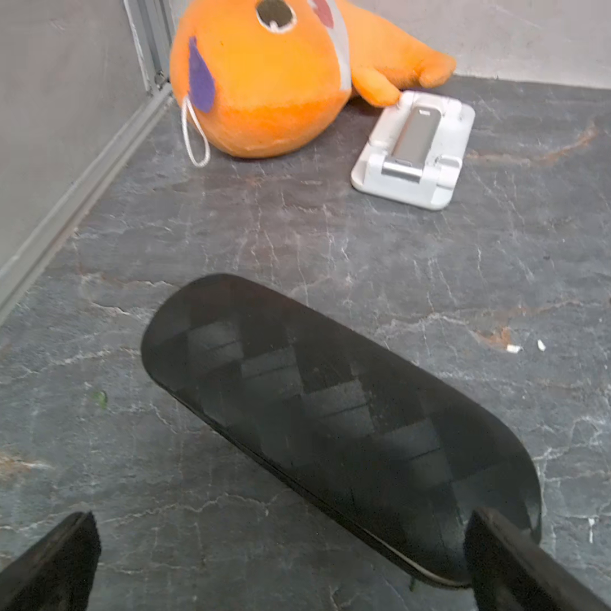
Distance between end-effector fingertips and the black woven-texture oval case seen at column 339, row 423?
I'd put it at 52mm.

